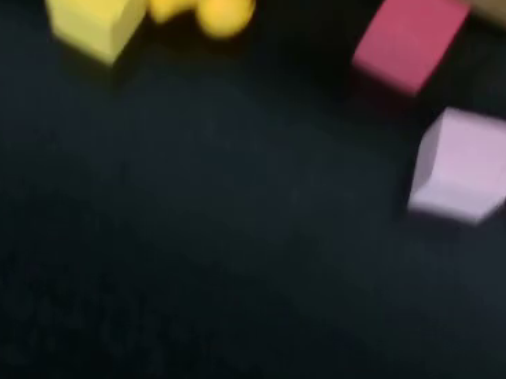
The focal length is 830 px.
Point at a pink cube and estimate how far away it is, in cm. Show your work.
Position in the image: (403, 46)
Edge pixels: (377, 14), (444, 52)
Span in pixels = sqrt((444 - 377)^2 + (52 - 14)^2) = 77 px
Physical span: about 3.9 cm
Depth = focal length * physical span / span in pixels = 830 * 3.9 / 77 = 42.0 cm
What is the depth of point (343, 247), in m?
0.421
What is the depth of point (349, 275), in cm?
41.7
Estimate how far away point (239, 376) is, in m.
0.396
